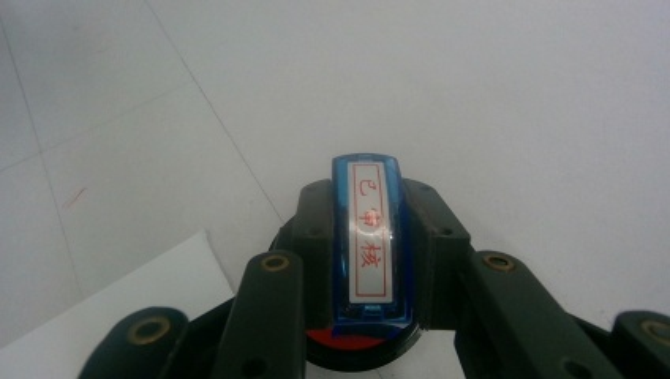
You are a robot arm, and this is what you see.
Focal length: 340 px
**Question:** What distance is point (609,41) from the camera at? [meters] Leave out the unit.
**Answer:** 0.205

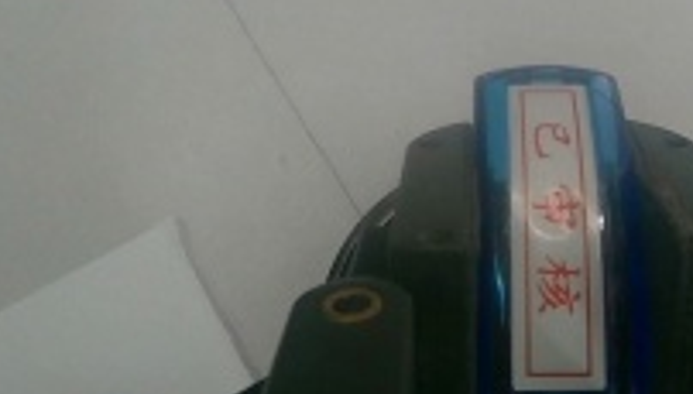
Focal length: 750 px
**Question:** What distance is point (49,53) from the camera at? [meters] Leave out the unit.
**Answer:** 0.180

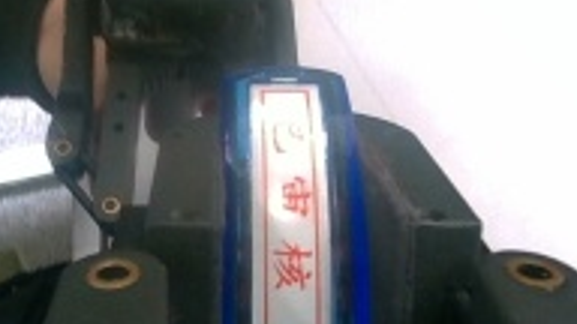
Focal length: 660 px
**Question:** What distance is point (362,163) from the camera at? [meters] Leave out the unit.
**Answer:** 0.094

